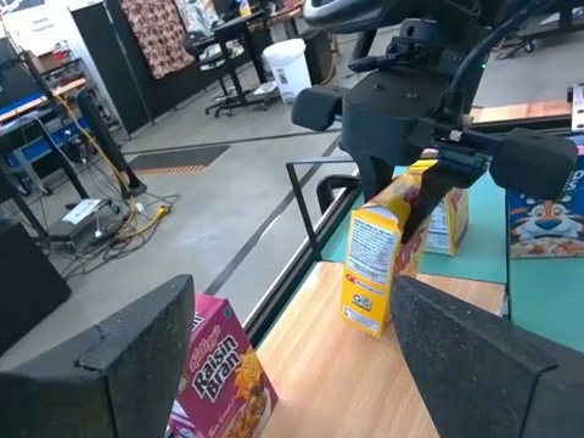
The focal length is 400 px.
Q: Identify the one closer to the camera: point (470,86) or point (119,45). Tell me briefly.
A: Of point (470,86) and point (119,45), the camera is closer to point (470,86).
Q: Depth to point (178,49), please. No need to be exact. Tell me briefly.
A: Point (178,49) appears at a camera distance of 5.6m.
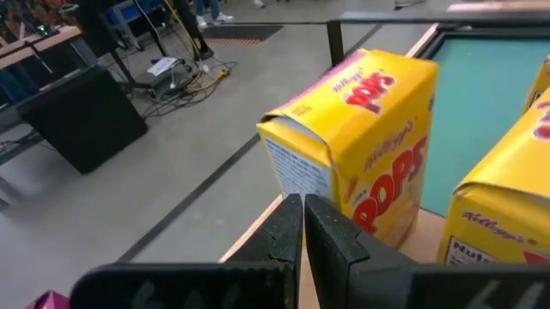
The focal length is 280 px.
Q: Identify the one closer to the camera: point (52,209) or point (25,279). Tell me briefly.
A: Of point (52,209) and point (25,279), the camera is closer to point (25,279).
Q: Depth to point (261,24), please. No need to be exact. Tell me briefly.
A: Point (261,24) appears at a camera distance of 3.6m.
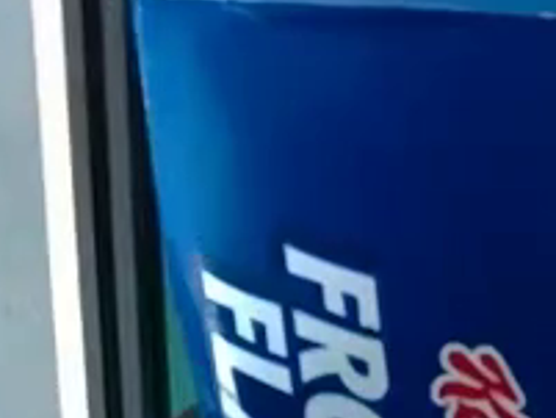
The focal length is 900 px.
Q: Identify the one closer to the camera: point (23,372) or point (261,377). Tell me briefly.
A: Of point (23,372) and point (261,377), the camera is closer to point (261,377).
Q: Depth to point (12,181), please. No need to be exact. Tell me briefly.
A: Point (12,181) appears at a camera distance of 1.3m.
